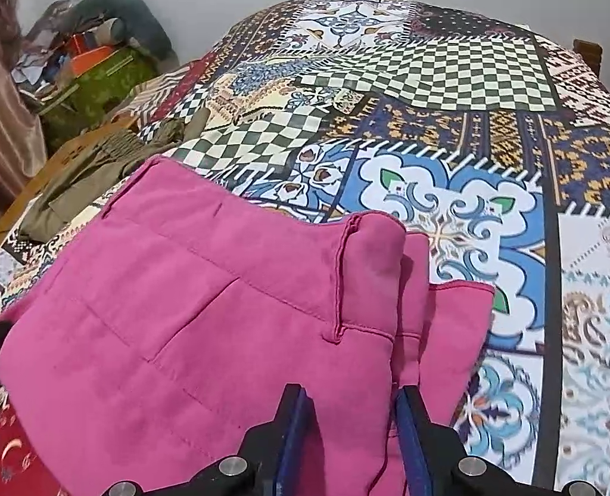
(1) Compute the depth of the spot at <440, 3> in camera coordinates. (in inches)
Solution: 43.5 inches.
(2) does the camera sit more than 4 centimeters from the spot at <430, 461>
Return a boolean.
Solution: True
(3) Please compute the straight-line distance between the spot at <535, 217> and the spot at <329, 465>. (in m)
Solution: 0.185 meters.
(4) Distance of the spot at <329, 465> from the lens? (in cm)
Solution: 9.9 centimeters.
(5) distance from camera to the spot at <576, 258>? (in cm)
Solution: 16.3 centimeters.
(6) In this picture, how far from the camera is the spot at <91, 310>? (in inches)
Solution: 5.8 inches.
